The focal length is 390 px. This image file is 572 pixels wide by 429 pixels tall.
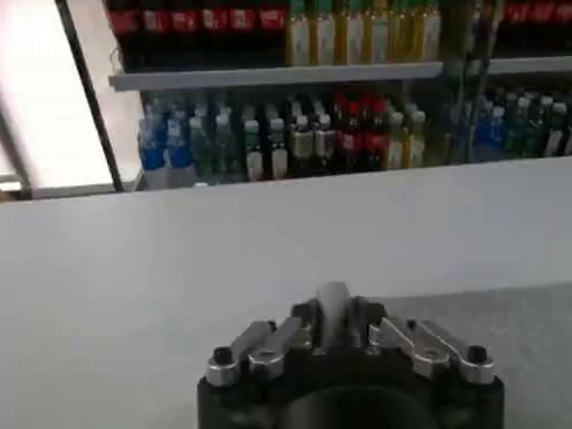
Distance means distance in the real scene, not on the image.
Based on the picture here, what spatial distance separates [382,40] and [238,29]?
38.1 cm

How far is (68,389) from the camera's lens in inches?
7.59

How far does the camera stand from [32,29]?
150.4cm

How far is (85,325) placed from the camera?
8.91 inches

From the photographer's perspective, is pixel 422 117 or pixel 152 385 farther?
pixel 422 117

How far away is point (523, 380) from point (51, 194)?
2035 mm

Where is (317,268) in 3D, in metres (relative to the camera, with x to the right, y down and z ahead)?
(0.022, 0.036, 0.258)

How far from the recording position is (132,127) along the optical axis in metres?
1.268

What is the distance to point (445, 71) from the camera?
1.050 metres

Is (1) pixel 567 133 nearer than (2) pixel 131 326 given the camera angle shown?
No

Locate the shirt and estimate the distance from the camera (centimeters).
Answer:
(570,349), 19.3 centimeters

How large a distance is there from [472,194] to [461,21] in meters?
0.834

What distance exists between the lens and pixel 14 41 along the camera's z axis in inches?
59.86

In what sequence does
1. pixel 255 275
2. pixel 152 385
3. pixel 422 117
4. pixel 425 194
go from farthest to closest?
pixel 422 117 → pixel 425 194 → pixel 255 275 → pixel 152 385

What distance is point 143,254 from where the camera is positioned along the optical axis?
27.9 cm

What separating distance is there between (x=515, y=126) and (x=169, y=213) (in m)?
1.218

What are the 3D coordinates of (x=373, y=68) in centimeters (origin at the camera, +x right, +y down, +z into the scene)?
(23.8, -39.5, 102.7)

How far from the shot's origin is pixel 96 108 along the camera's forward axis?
949mm
